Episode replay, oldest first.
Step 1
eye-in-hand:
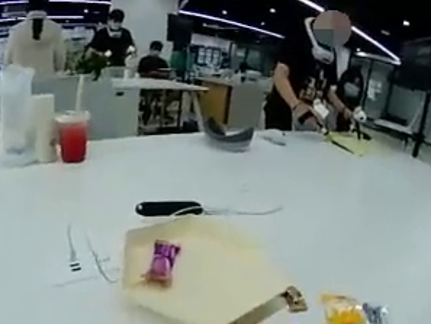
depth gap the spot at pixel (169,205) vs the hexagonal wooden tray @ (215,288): 18.0 centimetres
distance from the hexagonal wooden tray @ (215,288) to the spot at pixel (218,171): 44.1 centimetres
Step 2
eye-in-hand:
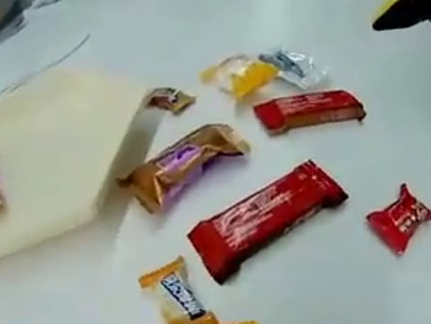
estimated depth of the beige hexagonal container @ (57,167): 21.5 centimetres
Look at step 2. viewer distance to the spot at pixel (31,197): 19.7 centimetres
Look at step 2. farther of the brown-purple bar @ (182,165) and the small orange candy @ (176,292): the brown-purple bar
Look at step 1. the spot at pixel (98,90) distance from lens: 141.7 centimetres
